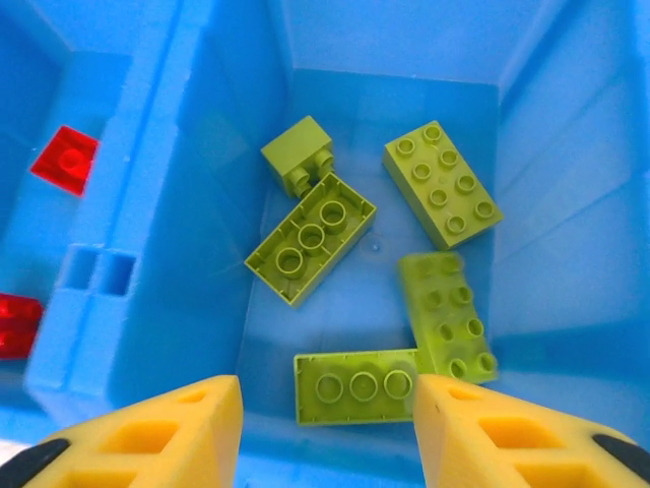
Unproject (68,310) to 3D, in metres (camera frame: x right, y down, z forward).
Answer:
(-0.067, 0.017, 0.105)

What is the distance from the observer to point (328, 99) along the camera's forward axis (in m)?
0.241

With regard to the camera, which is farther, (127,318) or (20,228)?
(20,228)

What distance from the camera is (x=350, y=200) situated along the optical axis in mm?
203

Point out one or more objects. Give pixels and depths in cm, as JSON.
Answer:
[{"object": "upturned lime plate", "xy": [358, 386], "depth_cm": 18.4}]

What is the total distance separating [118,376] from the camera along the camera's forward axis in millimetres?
103

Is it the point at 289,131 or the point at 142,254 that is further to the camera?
the point at 289,131

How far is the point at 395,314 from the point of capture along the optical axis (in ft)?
0.676

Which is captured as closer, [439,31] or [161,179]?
[161,179]

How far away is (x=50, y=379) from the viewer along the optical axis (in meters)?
0.100

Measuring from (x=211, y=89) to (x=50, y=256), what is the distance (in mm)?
160

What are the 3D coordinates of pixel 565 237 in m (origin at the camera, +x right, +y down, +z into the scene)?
(0.089, -0.003, 0.144)

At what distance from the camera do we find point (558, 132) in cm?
15.9

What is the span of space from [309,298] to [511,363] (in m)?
0.100

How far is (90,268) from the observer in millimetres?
108

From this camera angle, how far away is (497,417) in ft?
0.228

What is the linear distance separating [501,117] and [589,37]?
8.3cm

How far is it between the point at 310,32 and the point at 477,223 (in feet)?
0.449
